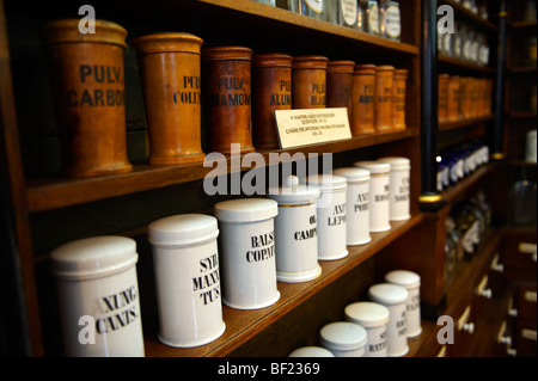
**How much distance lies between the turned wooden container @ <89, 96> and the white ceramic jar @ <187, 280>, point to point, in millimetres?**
Approximately 273 mm.

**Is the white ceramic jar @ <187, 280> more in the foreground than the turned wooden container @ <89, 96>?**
nope

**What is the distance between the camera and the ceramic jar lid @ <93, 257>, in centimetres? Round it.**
Close to 73 cm.

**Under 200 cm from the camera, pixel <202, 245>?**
yep

